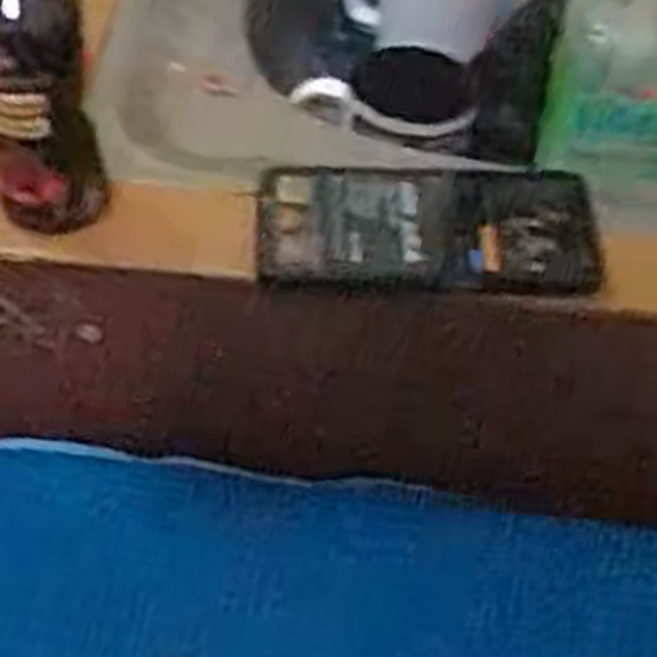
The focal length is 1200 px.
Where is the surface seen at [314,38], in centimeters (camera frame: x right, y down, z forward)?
(-1.0, -22.8, 96.2)

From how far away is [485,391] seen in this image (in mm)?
636

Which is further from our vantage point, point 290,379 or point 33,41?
point 290,379

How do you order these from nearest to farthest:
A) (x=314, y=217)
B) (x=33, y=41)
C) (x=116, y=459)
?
(x=33, y=41) < (x=314, y=217) < (x=116, y=459)

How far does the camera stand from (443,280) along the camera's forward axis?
567 millimetres

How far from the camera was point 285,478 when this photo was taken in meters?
0.654

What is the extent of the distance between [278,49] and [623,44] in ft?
1.293

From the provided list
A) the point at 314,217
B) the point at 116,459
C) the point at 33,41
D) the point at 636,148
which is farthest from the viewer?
the point at 636,148

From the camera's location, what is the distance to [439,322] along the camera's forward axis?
1.939 ft

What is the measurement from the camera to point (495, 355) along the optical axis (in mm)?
612

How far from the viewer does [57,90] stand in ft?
1.729

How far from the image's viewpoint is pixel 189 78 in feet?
2.286

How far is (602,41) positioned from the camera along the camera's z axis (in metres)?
0.657

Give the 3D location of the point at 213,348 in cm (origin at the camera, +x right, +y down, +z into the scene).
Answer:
(-6.0, 1.1, 63.3)

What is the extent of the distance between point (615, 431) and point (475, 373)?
0.297 feet

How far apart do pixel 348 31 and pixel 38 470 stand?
0.451 meters

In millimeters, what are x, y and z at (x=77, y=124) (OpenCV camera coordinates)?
(-110, -89, 538)

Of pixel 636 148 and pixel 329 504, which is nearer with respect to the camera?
pixel 329 504

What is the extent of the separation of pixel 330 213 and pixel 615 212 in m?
0.147

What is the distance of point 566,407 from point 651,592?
0.374ft

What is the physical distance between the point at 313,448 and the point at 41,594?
0.170 meters

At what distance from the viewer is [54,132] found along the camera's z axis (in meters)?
0.544

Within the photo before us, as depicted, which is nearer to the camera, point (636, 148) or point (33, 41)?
point (33, 41)
